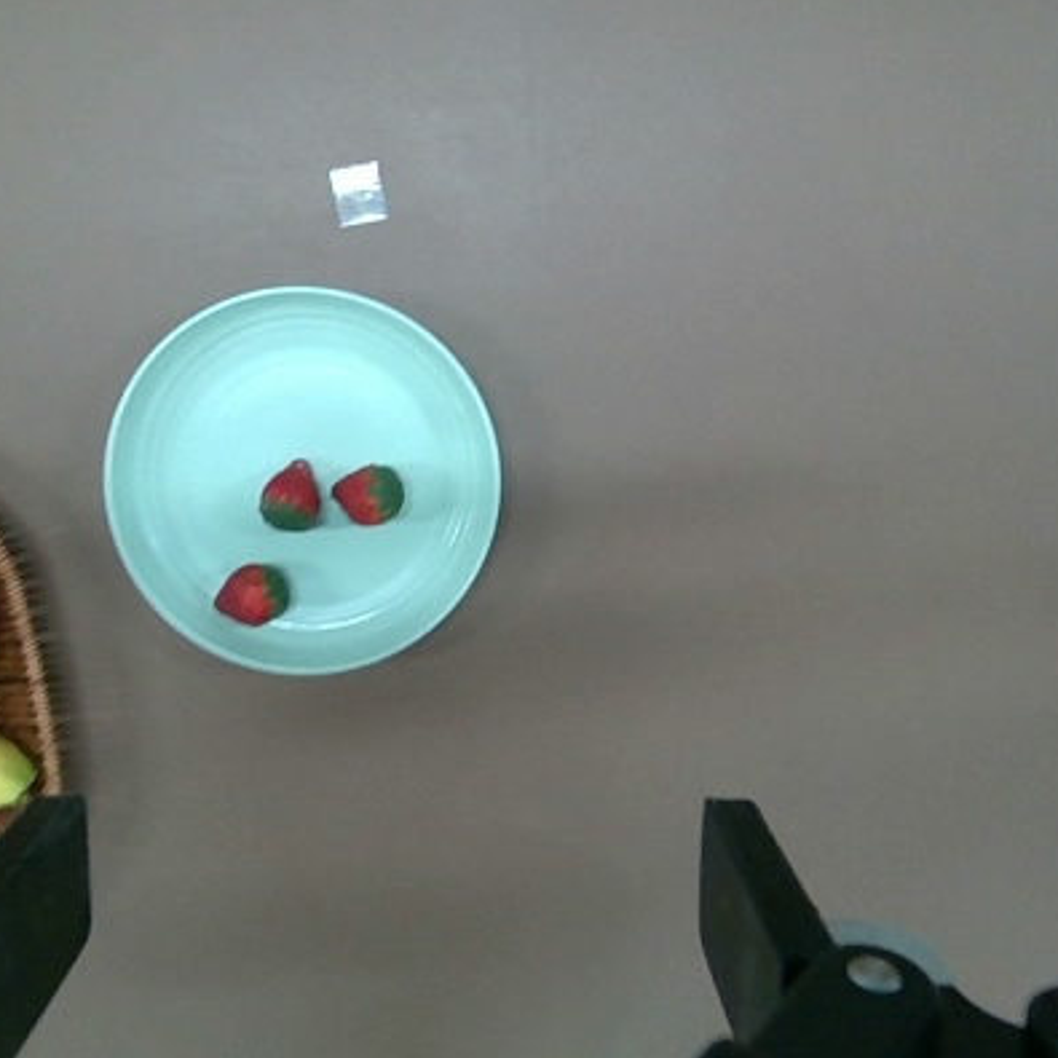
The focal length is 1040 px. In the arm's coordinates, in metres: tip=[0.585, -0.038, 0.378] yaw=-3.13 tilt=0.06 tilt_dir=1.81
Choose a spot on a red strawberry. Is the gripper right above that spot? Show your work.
Red strawberry: at (255, 593)
Going straight down, the gripper lands at: (434, 444)
Error right in the picture ≈ -0.091 m
Error up in the picture ≈ -0.070 m
Picture right, in the arm's axes = (cos(yaw), sin(yaw)) = (cos(-3.13), sin(-3.13)) = (-1.000, -0.012)
Picture up, in the arm's axes = (-sin(yaw), cos(yaw)) = (0.012, -1.000)
Move = error right * picture right + error up * picture up = -0.091 * (-1.000, -0.012) + (-0.070) * (0.012, -1.000) = (0.090, 0.071) m
Goal = tip + move = (0.585, -0.038) + (0.090, 0.071) = (0.675, 0.033) m
Distance to move = sqrt(0.090^2 + 0.071^2) = 0.115 m
Lined up (within 0.02 m)? 0.115 >= 0.02, so no
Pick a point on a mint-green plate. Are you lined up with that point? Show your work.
Mint-green plate: at (279, 376)
Going straight down, the gripper lands at: (434, 444)
Error right in the picture ≈ -0.079 m
Error up in the picture ≈ 0.037 m
Picture right, in the arm's axes = (cos(yaw), sin(yaw)) = (cos(-3.13), sin(-3.13)) = (-1.000, -0.012)
Picture up, in the arm's axes = (-sin(yaw), cos(yaw)) = (0.012, -1.000)
Move = error right * picture right + error up * picture up = -0.079 * (-1.000, -0.012) + 0.037 * (0.012, -1.000) = (0.079, -0.036) m
Goal = tip + move = (0.585, -0.038) + (0.079, -0.036) = (0.664, -0.074) m
Distance to move = sqrt(0.079^2 + (-0.036)^2) = 0.087 m
Lined up (within 0.02 m)? 0.087 >= 0.02, so no
